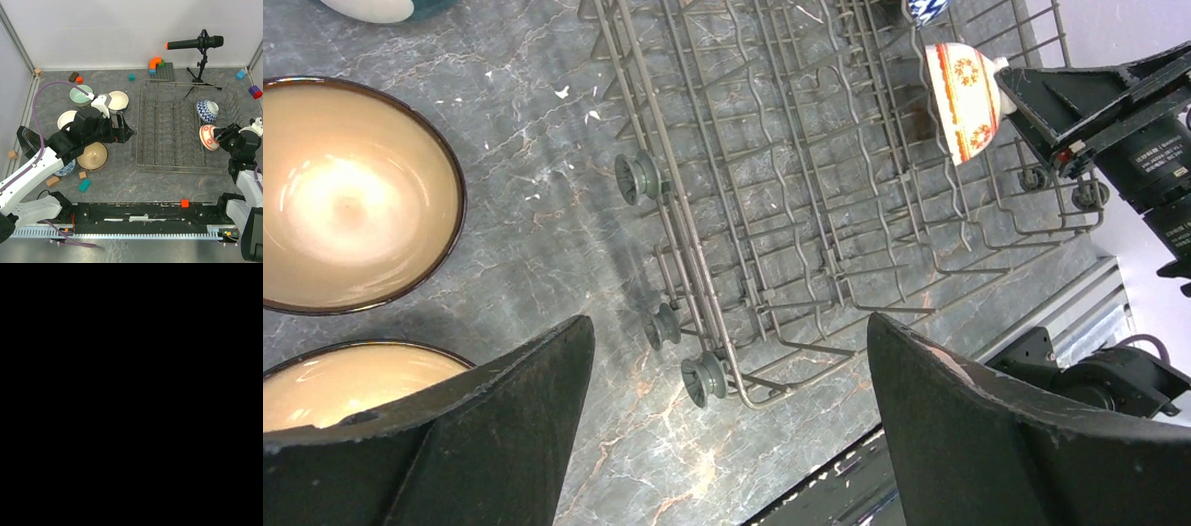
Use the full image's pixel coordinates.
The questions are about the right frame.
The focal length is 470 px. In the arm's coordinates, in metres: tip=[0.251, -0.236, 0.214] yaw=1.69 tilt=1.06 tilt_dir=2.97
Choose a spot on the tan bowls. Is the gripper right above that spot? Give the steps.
Tan bowls: at (356, 192)
Spot straight below the gripper: (598, 321)
Gap right in the picture ≈ -0.138 m
Gap up in the picture ≈ 0.073 m
Picture right, in the arm's axes = (cos(yaw), sin(yaw)) = (cos(1.69), sin(1.69)) = (-0.119, 0.993)
Picture up, in the arm's axes = (-sin(yaw), cos(yaw)) = (-0.993, -0.119)
Move = gap right * picture right + gap up * picture up = -0.138 * (-0.119, 0.993) + 0.073 * (-0.993, -0.119) = (-0.056, -0.146) m
New position = tip + move = (0.251, -0.236) + (-0.056, -0.146) = (0.195, -0.382) m
Distance to move = sqrt((-0.056)^2 + (-0.146)^2) = 0.156 m
Lined up (within 0.02 m)? 0.156 >= 0.02, so no
